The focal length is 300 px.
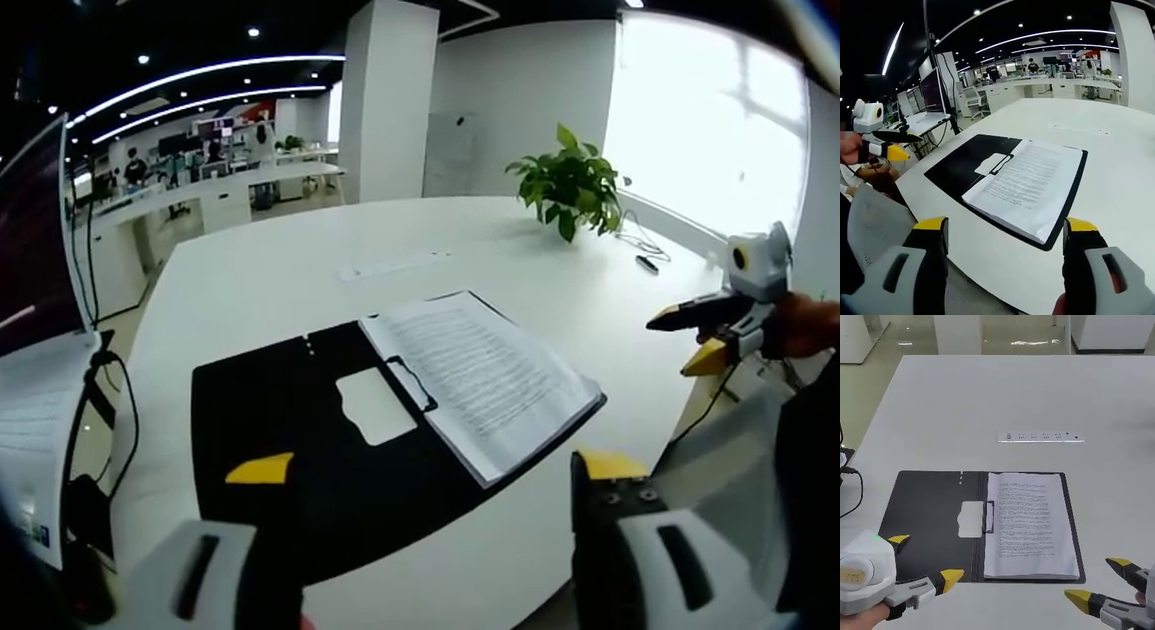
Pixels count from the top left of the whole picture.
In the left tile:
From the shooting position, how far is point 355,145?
2538 mm

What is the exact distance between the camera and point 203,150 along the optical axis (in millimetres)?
3261

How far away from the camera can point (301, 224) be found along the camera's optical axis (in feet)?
2.903

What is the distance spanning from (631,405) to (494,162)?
301.5 cm

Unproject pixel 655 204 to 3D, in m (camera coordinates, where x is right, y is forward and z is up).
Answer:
(1.814, 1.706, 0.878)

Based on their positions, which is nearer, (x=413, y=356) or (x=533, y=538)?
(x=533, y=538)

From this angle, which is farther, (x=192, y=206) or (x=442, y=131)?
(x=192, y=206)

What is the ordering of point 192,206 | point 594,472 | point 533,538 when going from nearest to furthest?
point 594,472
point 533,538
point 192,206

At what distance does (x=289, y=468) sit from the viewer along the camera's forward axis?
0.300 ft

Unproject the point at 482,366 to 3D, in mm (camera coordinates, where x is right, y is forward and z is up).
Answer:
(80, 382, -67)

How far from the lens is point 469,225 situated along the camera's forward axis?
93.7 cm

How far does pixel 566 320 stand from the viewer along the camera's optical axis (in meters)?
0.502

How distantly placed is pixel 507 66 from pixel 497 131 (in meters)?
0.773

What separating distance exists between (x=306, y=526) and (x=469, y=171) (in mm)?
3449

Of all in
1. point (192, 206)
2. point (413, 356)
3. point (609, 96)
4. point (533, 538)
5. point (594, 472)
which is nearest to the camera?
point (594, 472)

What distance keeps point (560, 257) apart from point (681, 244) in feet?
5.954

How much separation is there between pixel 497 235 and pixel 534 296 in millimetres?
372

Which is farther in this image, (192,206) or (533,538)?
(192,206)

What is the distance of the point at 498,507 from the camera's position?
23.2 centimetres

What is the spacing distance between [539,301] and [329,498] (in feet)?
1.600

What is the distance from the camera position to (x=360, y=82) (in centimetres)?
218.0

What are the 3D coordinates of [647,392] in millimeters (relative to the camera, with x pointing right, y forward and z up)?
(343, 350, -117)

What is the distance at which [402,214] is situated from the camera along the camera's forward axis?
1003mm
